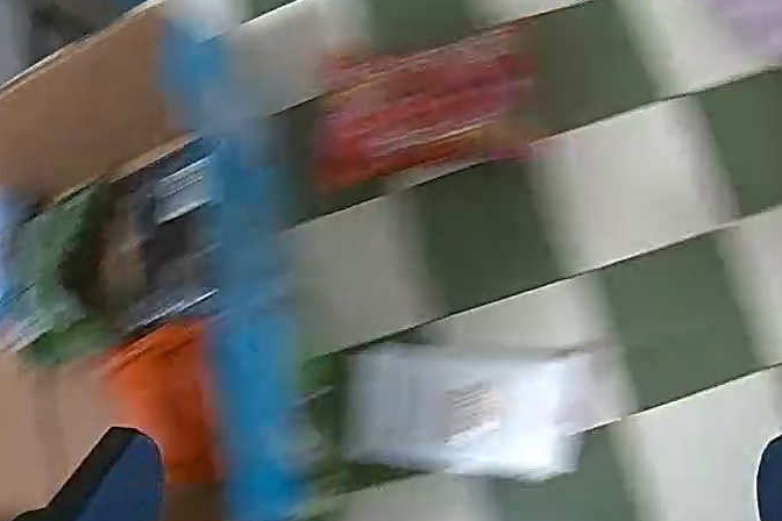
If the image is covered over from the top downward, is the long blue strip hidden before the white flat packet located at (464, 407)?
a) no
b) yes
b

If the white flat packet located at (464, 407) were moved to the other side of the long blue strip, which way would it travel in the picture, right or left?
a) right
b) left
b

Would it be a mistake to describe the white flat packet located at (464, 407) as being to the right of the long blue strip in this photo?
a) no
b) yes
a

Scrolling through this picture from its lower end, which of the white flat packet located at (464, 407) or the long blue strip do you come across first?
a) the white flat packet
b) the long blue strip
a

